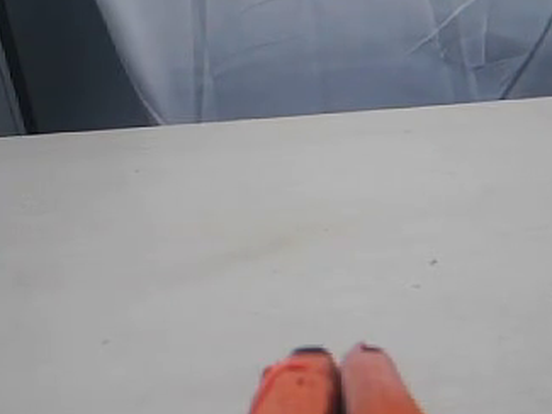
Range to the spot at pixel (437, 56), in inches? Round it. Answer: Around 30 in
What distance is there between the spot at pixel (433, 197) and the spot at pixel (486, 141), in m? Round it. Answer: Around 0.10 m
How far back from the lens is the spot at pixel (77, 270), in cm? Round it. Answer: Around 53 cm
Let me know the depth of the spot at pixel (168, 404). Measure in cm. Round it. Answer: Around 41 cm
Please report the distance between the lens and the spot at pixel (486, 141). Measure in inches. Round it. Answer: Around 25 in
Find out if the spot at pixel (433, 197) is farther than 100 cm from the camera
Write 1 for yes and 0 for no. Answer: 0
